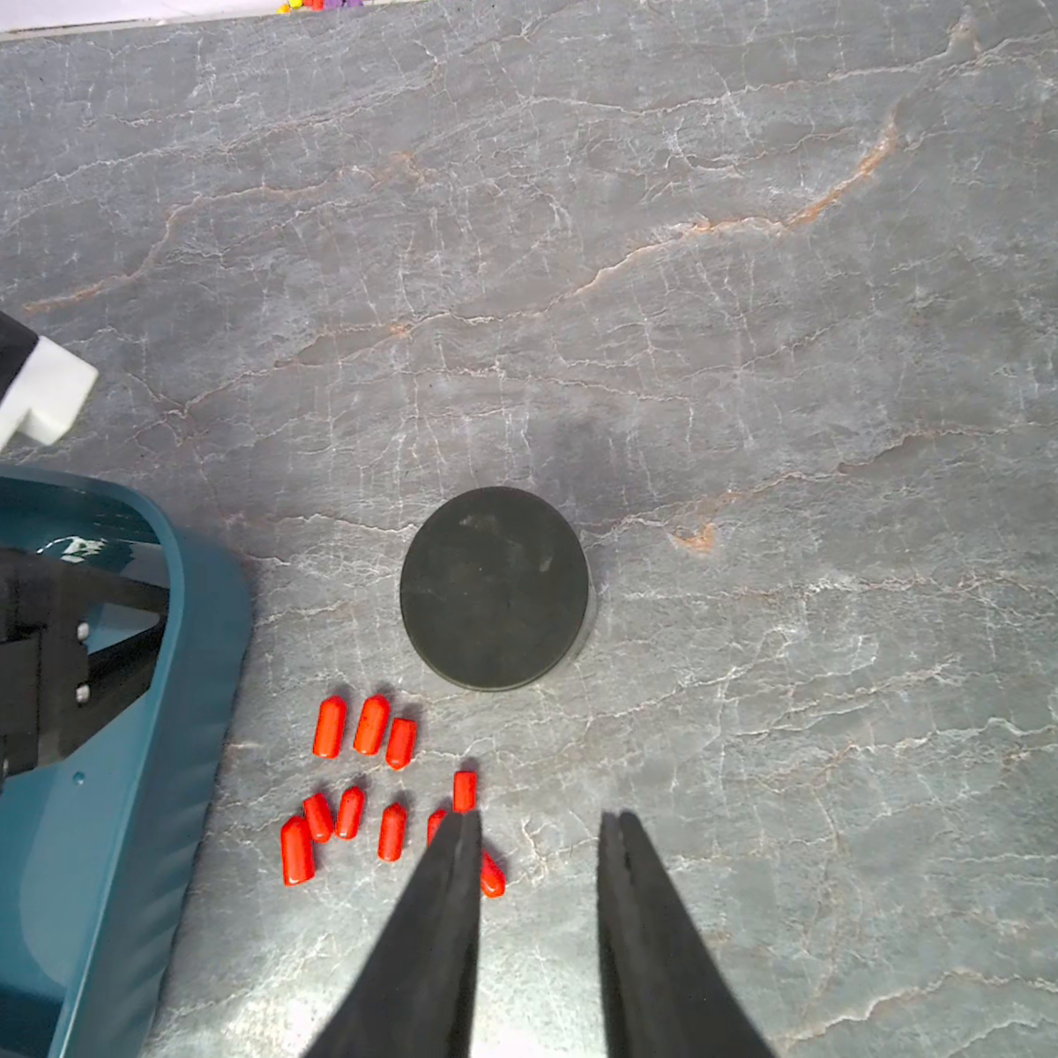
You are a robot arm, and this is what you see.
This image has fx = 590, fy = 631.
| the black round canister aperture needed | 2.7 in |
| depth at the red screw protection sleeves | 9.7 in |
| the teal storage box camera range | 10.4 in |
